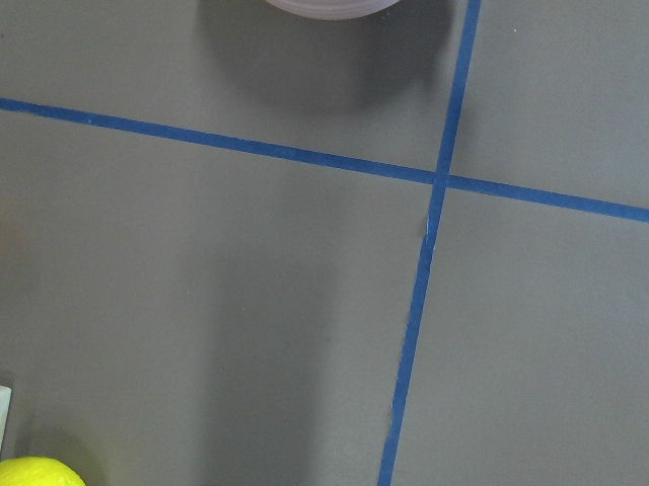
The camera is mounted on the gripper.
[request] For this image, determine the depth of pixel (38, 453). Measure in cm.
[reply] Roughly 37.7 centimeters.
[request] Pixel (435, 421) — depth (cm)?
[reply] Roughly 35.7 centimeters.
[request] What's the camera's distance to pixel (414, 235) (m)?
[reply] Roughly 0.364 meters.
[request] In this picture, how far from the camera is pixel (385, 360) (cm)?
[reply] Roughly 36.2 centimeters.
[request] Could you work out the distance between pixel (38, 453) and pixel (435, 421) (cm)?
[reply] Roughly 31.9 centimeters.
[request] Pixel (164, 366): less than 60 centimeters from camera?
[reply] Yes.
